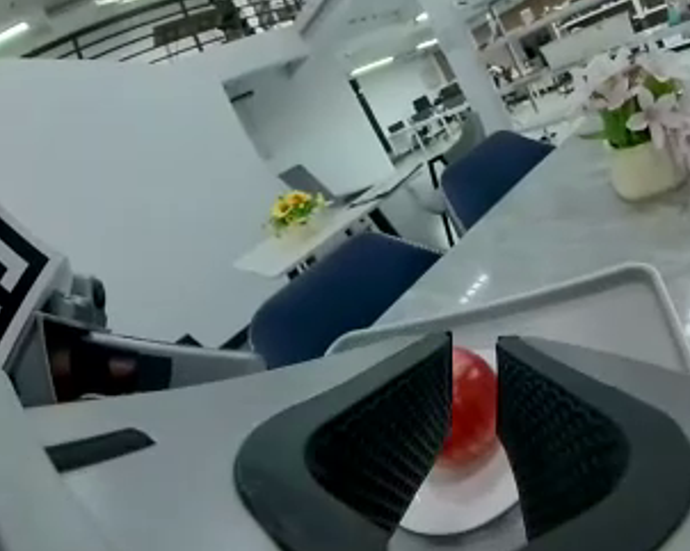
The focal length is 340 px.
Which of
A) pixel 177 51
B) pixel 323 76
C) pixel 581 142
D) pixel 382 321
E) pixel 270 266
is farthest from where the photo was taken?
pixel 323 76

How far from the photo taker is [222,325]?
2.820 m

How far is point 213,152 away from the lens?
2740 millimetres

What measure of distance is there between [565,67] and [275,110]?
4.477 metres

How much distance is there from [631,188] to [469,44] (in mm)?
2907

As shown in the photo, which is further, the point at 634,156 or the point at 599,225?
the point at 599,225

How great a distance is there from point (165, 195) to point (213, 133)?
24.37 inches

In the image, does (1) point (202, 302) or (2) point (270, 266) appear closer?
(2) point (270, 266)

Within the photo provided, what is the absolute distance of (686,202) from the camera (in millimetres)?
266

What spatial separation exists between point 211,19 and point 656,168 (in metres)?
5.540

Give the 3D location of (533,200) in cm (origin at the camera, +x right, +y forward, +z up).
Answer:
(31.8, 52.4, 11.9)

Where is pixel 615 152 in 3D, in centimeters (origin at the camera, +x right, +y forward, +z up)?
(33.3, 32.3, 14.1)

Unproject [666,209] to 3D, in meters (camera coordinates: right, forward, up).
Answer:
(0.367, 0.285, 0.056)

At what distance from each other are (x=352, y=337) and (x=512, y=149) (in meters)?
0.612

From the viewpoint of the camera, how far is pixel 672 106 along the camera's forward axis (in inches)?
8.84

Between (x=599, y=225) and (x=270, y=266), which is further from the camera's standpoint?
(x=270, y=266)

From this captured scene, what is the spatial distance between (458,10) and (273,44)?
2935 millimetres

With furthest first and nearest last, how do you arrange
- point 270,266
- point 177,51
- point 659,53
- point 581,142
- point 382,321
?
point 177,51
point 270,266
point 581,142
point 382,321
point 659,53

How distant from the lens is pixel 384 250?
659 millimetres

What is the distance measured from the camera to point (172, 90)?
2.556 metres

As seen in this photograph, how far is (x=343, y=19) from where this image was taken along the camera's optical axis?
3.806 meters

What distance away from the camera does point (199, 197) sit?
269.3 centimetres

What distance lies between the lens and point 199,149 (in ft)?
8.785
